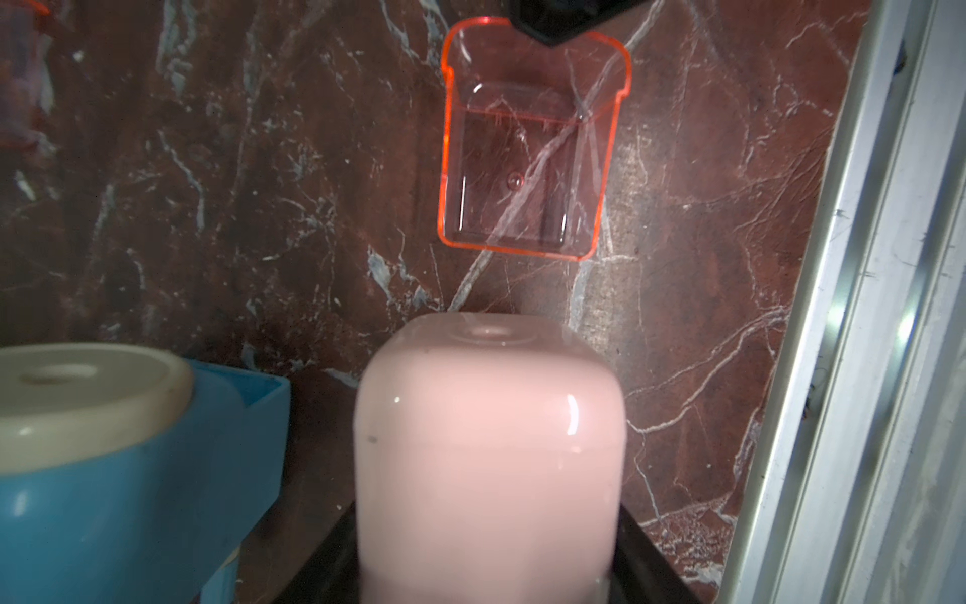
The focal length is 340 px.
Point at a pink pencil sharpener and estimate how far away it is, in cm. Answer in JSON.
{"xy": [489, 460], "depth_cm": 6.1}
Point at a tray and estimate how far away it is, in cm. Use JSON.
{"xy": [528, 157], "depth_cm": 13.2}
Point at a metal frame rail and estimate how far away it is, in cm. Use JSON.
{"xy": [862, 365], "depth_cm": 14.2}
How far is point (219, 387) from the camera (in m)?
0.102
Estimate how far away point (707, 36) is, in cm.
12.9
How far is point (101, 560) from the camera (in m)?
0.071
